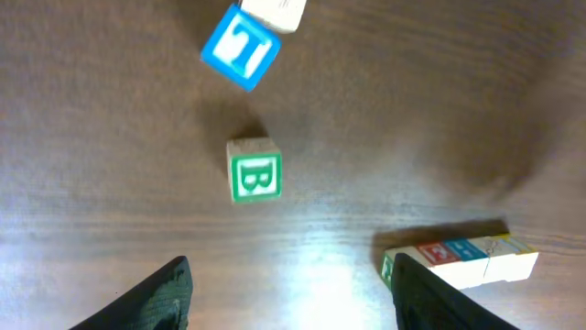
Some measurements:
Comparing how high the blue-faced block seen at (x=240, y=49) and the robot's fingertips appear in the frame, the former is higher.
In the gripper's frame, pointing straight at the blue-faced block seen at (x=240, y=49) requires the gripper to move up.
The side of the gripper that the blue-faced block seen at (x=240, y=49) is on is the left.
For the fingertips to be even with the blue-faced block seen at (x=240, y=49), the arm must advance 0.089 metres.
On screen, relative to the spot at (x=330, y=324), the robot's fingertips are higher.
